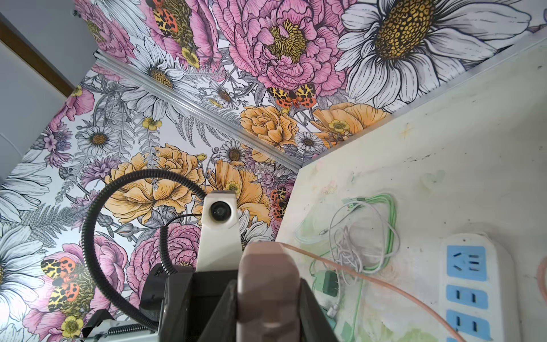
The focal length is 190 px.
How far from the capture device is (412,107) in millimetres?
438

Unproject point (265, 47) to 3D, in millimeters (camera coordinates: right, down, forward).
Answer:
(-8, -312, 479)

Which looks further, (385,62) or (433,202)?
(385,62)

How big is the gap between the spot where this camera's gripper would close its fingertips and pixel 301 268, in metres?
0.503

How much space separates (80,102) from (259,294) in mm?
1023

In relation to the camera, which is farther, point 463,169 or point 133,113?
point 133,113

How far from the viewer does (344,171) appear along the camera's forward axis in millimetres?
554

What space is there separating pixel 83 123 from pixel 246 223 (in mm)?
728

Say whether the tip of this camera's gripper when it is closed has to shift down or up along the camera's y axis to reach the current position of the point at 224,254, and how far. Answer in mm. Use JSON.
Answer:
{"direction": "down", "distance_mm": 24}

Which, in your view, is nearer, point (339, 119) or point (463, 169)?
point (463, 169)

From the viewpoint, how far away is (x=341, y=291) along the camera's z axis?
384 mm

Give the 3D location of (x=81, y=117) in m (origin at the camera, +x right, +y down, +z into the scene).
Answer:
(-0.708, -0.229, 0.726)

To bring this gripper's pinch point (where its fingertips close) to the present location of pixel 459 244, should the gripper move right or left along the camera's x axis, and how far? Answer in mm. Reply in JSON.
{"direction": "right", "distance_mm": 223}

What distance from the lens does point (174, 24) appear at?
0.529m

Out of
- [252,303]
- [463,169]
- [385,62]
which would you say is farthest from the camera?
[385,62]

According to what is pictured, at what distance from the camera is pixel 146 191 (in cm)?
75.3

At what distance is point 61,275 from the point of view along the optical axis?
25.04 inches

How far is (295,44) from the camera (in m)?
0.439

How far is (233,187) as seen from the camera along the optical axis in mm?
861

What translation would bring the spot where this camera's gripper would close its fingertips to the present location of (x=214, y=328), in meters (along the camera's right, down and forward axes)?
(-0.017, -0.004, -0.030)

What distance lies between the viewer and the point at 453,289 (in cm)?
20.9

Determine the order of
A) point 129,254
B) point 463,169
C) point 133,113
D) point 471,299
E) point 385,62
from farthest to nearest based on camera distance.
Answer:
point 133,113, point 129,254, point 385,62, point 463,169, point 471,299

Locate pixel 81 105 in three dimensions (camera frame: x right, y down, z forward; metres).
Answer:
(-0.712, -0.271, 0.732)

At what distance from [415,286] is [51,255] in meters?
1.007

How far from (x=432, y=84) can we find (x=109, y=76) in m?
1.076

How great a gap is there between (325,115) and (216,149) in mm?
495

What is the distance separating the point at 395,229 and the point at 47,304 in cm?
102.1
